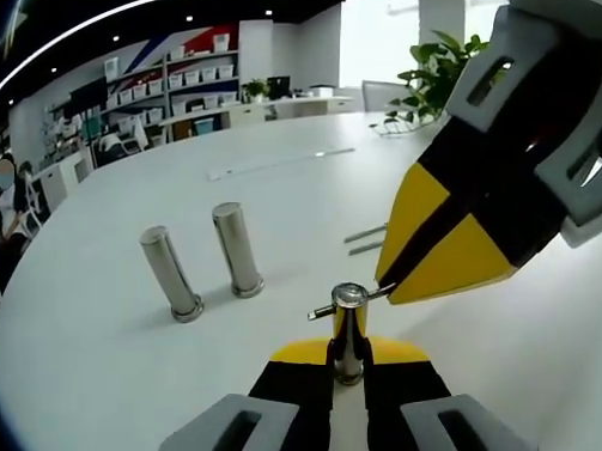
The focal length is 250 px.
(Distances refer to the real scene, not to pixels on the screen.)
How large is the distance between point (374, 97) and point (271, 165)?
1.351 metres

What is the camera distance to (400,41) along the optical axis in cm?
252.7

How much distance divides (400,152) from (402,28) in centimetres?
329.4

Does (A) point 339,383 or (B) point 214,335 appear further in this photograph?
(B) point 214,335

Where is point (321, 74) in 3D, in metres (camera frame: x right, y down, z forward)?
(0.296, -2.982, 4.383)

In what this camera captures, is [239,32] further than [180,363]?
Yes

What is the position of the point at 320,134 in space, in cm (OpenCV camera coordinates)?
(4.8, -25.4, 67.6)

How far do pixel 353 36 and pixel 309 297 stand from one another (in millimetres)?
4497

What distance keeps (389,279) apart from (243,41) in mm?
5869

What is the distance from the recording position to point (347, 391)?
4.28 inches

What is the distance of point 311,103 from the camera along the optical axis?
3.323 metres

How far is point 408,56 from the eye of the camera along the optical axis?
2520 millimetres

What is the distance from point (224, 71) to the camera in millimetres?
4255

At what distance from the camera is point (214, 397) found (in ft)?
0.359

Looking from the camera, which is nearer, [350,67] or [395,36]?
[395,36]

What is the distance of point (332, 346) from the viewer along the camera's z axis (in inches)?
3.79

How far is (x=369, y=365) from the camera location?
7.7 cm

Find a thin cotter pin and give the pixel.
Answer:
(318,312)
